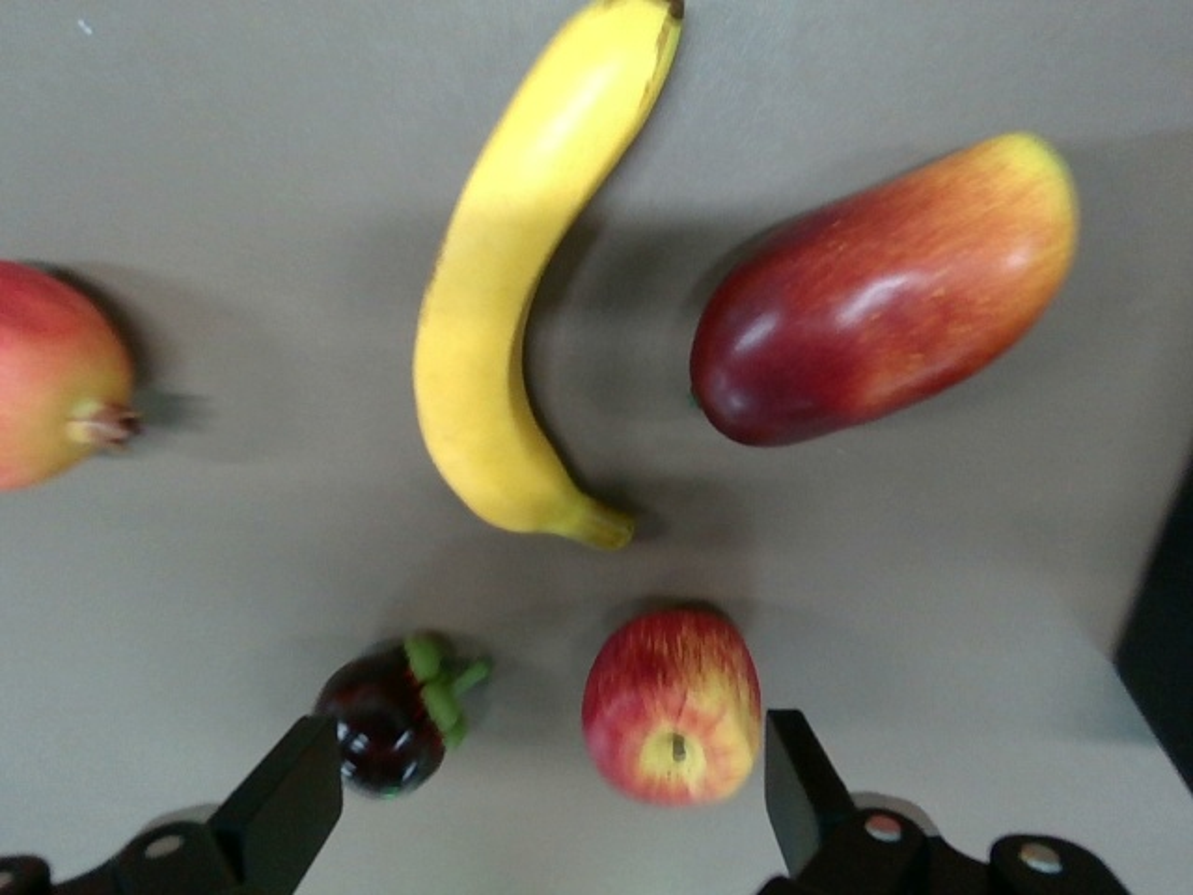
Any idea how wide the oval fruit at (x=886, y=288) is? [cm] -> Around 6.2 cm, I'd say.
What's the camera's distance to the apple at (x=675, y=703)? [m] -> That's 0.259 m.
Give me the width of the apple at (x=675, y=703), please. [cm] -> Probably around 6.9 cm.
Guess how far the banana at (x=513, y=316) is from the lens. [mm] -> Maybe 227 mm.
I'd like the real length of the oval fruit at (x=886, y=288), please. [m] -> Approximately 0.116 m.
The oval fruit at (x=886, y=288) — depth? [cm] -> It's about 19.4 cm away.
